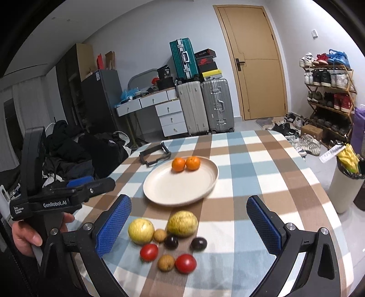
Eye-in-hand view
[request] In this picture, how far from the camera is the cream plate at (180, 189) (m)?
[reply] Approx. 0.339 m.
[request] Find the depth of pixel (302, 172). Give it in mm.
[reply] Approx. 273 mm.
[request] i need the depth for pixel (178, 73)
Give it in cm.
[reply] Approx. 156.5 cm.
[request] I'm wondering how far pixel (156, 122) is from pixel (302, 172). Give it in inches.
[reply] Approx. 89.6 in.
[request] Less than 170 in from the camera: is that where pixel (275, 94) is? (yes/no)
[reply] Yes.
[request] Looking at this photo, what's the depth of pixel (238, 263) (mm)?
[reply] Approx. 153 mm.
